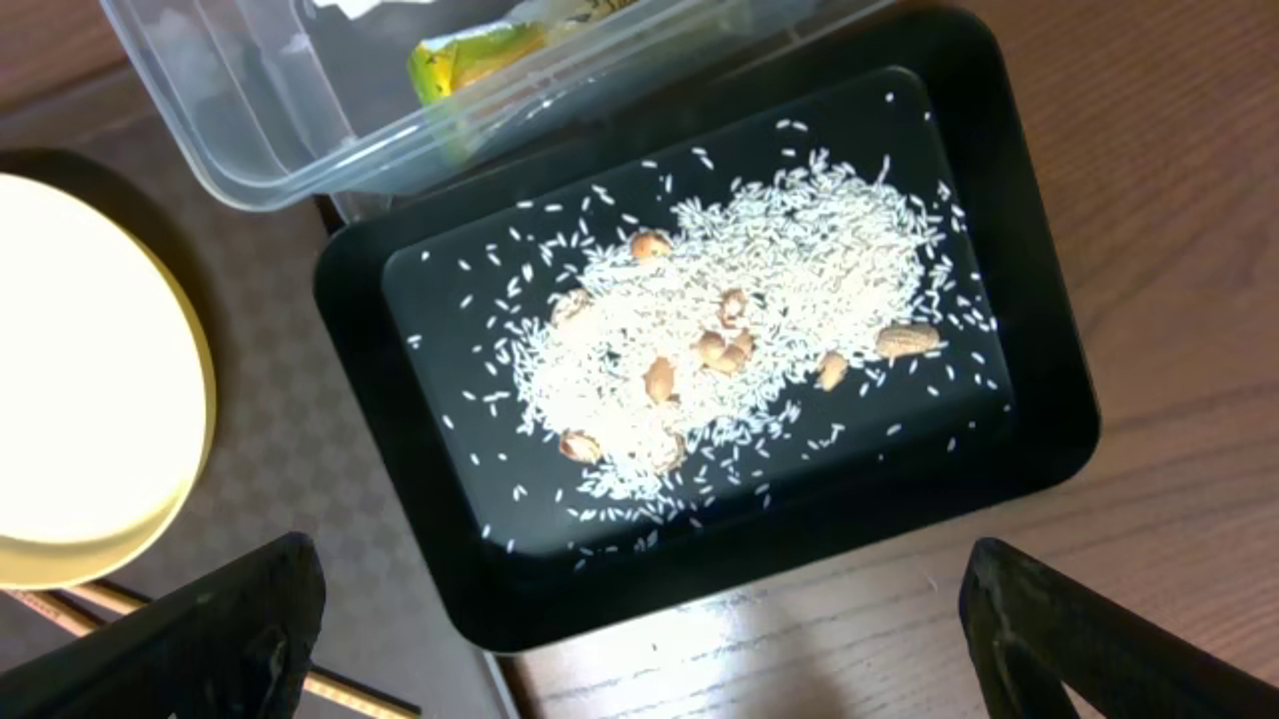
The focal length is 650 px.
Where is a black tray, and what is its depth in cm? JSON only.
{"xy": [522, 602], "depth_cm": 30.1}
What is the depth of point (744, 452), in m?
0.294
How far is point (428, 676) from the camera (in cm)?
31.6
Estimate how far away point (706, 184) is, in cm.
27.8
